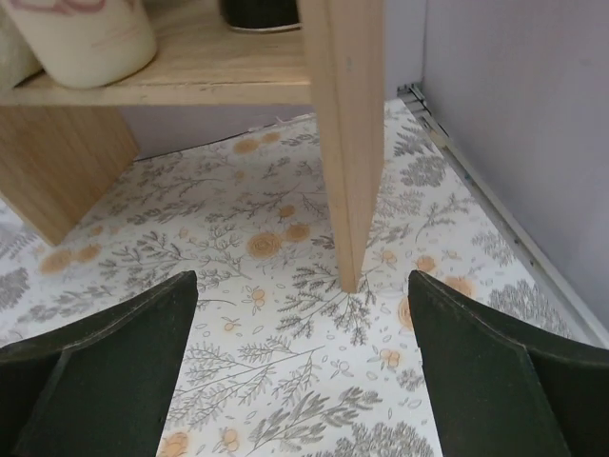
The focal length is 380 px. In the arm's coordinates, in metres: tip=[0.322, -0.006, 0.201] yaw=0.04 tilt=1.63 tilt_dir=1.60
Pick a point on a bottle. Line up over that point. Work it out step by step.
Bottle: pixel (89, 43)
Spot straight below the gripper: (341, 426)
Error right in the image ≈ -0.125 m
Error up in the image ≈ 0.152 m
Image right, in the arm's axes = (cos(yaw), sin(yaw)) = (cos(0.04), sin(0.04)) = (0.999, 0.040)
Image up, in the arm's axes = (-sin(yaw), cos(yaw)) = (-0.040, 0.999)
Move = error right × image right + error up × image up = -0.125 × (0.999, 0.040) + 0.152 × (-0.040, 0.999) = (-0.131, 0.147) m
Goal = tip + move = (0.322, -0.006) + (-0.131, 0.147) = (0.191, 0.141) m
Distance to move = √((-0.131)² + 0.147²) = 0.197 m
Already lined up (within 0.02 m)? 0.197 ≥ 0.02, so no
